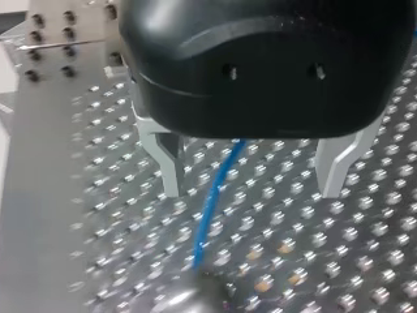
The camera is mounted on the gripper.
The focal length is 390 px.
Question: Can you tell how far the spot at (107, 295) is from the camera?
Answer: 220 mm

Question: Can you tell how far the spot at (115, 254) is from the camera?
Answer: 236 mm

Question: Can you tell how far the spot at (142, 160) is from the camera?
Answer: 283 mm

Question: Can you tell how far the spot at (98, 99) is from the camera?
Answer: 325 mm

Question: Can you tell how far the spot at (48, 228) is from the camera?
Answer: 248 mm

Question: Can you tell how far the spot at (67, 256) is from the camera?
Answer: 236 mm

